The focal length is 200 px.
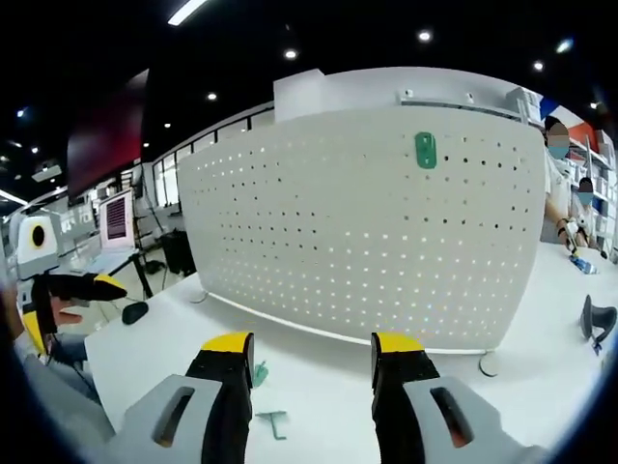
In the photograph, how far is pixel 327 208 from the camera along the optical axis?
0.912 feet

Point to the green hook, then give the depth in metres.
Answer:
(259,372), 0.269 metres

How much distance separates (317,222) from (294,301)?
0.524 feet

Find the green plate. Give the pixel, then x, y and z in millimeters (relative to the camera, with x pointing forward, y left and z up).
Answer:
(425, 150), at (198, -134, 105)

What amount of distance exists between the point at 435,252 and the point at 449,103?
218.4 cm

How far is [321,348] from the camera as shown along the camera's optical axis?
328 mm

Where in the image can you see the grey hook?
(271, 419)

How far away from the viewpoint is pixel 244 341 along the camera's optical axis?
0.093 metres

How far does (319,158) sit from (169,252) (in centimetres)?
273.4

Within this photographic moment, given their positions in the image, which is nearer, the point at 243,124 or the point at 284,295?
the point at 284,295

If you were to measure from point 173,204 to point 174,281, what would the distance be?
10.346ft

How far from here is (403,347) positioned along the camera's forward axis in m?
0.078

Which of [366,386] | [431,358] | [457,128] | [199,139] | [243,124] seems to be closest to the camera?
[457,128]

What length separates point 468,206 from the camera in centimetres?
19.4

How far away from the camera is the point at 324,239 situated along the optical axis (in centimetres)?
29.6

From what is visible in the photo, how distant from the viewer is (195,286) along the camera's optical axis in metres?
0.554

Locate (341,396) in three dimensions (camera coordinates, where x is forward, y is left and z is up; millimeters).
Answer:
(228, -42, -226)

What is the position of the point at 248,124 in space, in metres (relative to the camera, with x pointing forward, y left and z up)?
(3.453, 1.263, 2.287)

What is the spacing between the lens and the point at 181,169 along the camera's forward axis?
404mm

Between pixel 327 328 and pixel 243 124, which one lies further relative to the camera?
pixel 243 124
